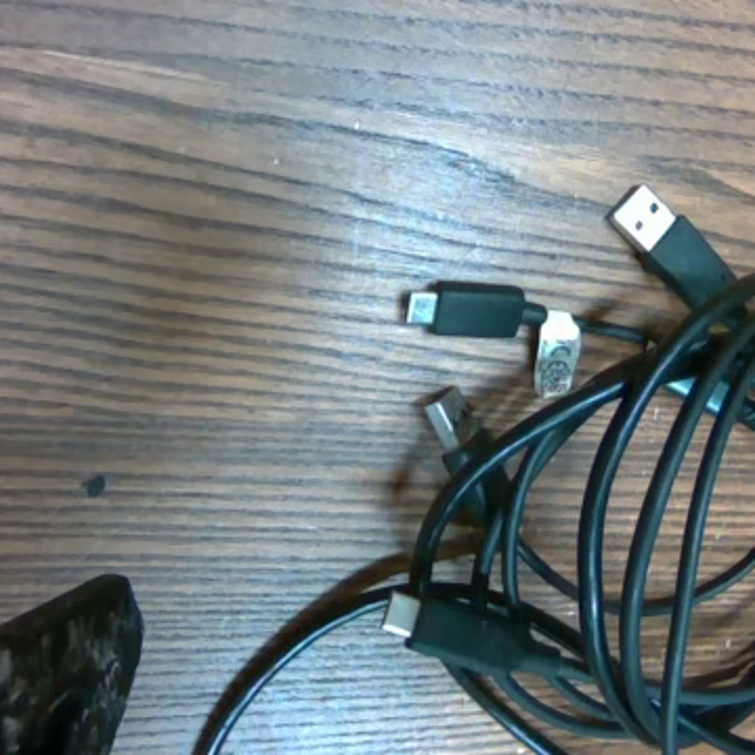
How should I move, left or right, to get my gripper in line with the small white tag located at (556, 338)? Answer: right
How much farther forward along the gripper's pointing direction is the small white tag located at (556, 338) than the fingertips in cm? Roughly is fine. Leave out the unit. Answer: 8
